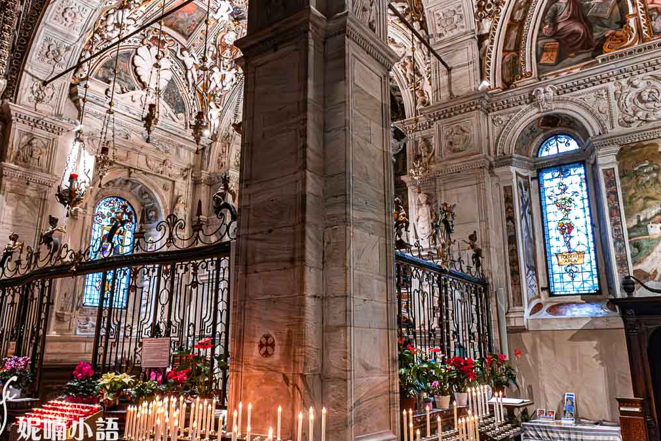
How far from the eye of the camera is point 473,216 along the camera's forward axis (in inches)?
385

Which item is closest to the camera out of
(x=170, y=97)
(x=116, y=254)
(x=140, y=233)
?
(x=140, y=233)

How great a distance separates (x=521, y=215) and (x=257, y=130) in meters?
6.88

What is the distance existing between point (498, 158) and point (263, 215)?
7.01 meters

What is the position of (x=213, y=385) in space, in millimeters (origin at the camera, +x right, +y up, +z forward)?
(-1310, -1856, 5659)

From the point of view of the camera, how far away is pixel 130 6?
42.2ft

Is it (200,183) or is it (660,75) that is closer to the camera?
(660,75)

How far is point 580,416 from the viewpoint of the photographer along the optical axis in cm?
824

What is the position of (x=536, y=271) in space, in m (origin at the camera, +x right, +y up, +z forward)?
(3.98, -0.98, 9.54)

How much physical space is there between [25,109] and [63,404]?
9.18 m

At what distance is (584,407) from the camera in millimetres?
8258

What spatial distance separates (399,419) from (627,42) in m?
8.60

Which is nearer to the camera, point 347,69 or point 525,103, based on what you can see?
point 347,69

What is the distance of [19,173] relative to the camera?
10.7 meters

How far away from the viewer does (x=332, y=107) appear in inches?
167

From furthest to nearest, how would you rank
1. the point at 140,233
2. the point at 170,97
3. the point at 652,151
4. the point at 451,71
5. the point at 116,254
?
the point at 170,97
the point at 451,71
the point at 652,151
the point at 116,254
the point at 140,233

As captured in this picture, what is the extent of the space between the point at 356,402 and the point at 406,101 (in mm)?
10189

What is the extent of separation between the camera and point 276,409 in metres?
3.77

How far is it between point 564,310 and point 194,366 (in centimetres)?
686

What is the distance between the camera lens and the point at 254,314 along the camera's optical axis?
13.3 ft

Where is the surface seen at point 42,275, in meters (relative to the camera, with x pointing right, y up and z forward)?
(-4.61, -0.88, 8.05)

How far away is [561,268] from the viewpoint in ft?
31.2
